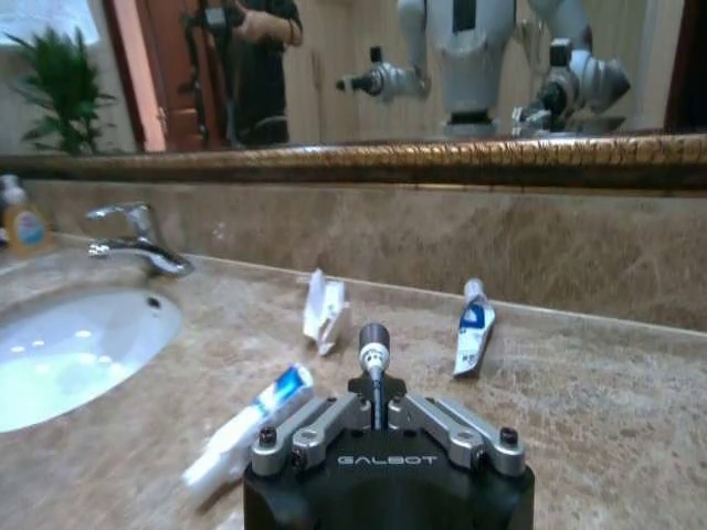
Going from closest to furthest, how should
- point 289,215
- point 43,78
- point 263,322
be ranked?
point 263,322, point 289,215, point 43,78

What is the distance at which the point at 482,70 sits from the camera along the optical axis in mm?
1217

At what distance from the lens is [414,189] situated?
1.782ft

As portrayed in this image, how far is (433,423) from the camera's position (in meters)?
0.150

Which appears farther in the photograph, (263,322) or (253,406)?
(263,322)

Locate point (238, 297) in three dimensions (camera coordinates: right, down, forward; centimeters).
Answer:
(-21.1, 3.3, 64.0)

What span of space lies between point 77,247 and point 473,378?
3.475 feet

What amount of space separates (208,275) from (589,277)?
0.660 m

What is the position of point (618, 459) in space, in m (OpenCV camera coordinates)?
(0.230, 0.123, 0.314)

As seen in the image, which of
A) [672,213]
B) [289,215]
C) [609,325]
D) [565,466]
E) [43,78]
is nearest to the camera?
[565,466]

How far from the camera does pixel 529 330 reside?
1.552 ft

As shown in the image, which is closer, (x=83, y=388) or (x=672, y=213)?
(x=672, y=213)

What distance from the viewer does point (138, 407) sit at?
17.17 inches

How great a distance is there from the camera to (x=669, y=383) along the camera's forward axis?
1.232ft

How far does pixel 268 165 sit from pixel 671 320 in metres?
0.610

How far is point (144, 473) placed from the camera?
359mm

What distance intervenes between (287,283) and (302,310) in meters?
0.101

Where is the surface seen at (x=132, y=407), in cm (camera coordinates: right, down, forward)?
(-27.4, 12.4, 43.7)

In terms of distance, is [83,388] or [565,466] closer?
[565,466]

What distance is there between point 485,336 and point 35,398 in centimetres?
59.4

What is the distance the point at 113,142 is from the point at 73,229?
0.681 m

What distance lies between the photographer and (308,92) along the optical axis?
2593mm

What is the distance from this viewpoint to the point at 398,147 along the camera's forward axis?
1.726 feet
